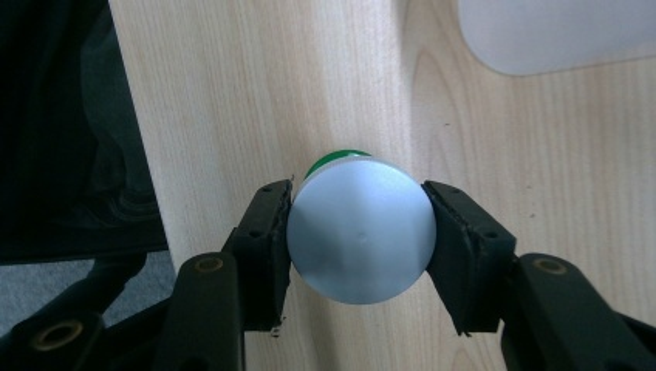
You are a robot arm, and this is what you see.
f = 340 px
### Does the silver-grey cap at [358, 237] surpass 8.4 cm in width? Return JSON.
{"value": false}

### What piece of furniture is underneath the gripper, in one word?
Table

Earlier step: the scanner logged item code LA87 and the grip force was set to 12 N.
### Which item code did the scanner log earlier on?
The scanner logged item code LA87.

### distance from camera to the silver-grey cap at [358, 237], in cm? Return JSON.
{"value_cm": 8.6}

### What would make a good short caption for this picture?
Gripper grasping a silver-capped container

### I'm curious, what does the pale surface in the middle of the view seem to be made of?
Wood or wood-effect laminate

